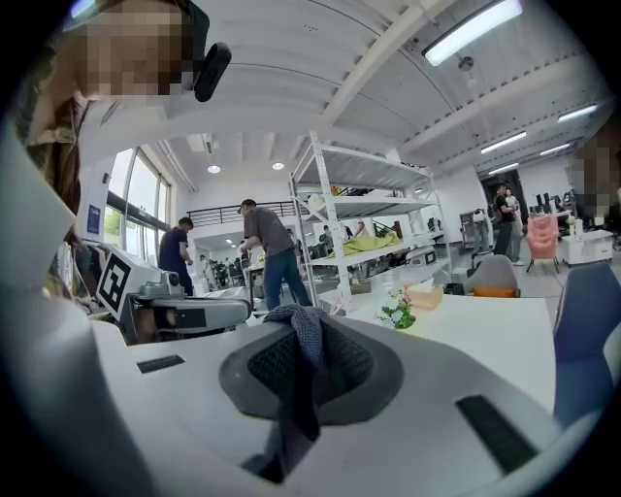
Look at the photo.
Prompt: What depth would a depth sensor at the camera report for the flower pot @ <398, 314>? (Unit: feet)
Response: I'd estimate 1.2 feet.

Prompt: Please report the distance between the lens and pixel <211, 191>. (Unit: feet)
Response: Estimated at 19.3 feet.

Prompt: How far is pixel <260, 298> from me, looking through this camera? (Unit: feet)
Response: That's 9.8 feet.

